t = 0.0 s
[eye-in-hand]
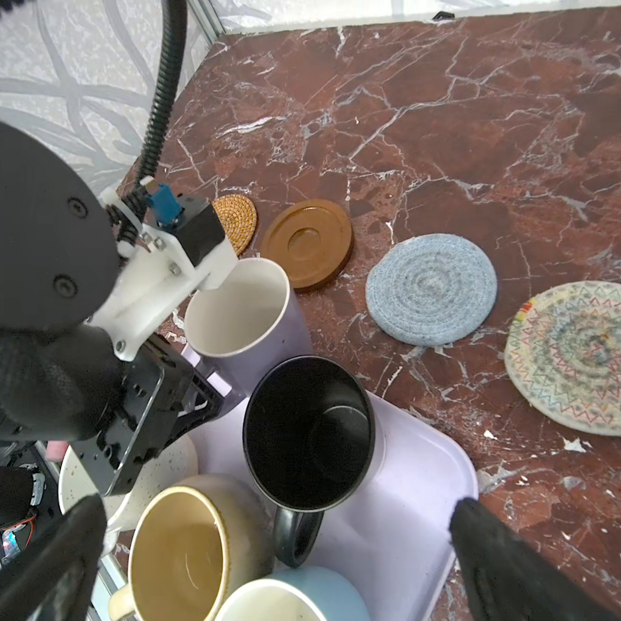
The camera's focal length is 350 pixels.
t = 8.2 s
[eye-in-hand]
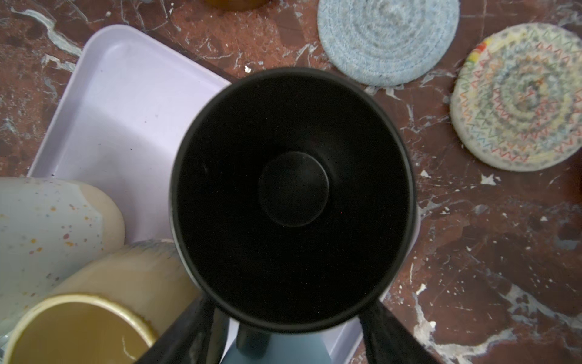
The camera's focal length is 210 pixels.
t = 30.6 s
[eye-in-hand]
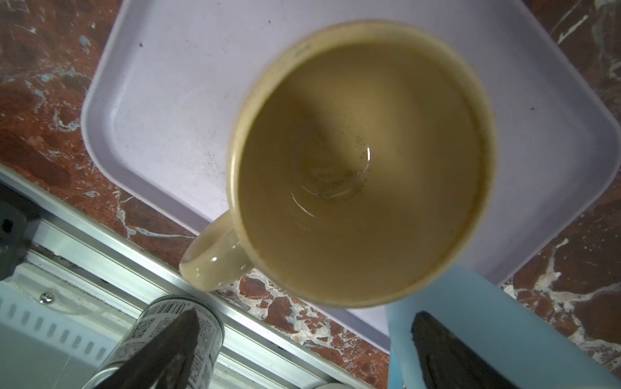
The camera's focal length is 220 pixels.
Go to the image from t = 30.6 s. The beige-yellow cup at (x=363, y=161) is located 9 cm from the end effector's fingertips.
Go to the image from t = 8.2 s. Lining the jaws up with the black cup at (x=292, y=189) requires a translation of 1 cm right and 1 cm up.
